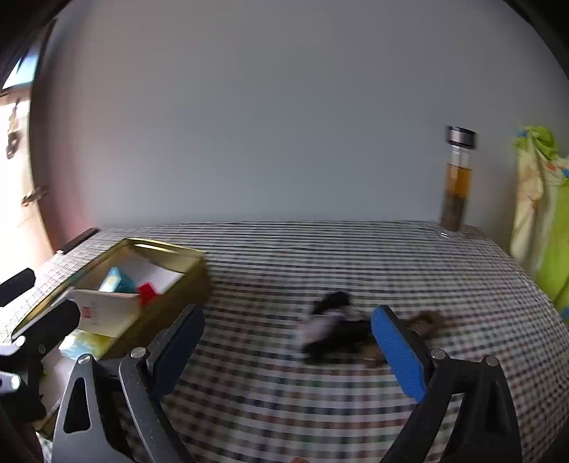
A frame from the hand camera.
the spot at (x=459, y=348) z distance from camera = 14.6 cm.
Euclidean the spot at (x=160, y=275)–the spot at (x=196, y=327) = 22.6 cm.
closer to camera (the spot at (x=315, y=161) vs the spot at (x=307, y=431)) = The spot at (x=307, y=431).
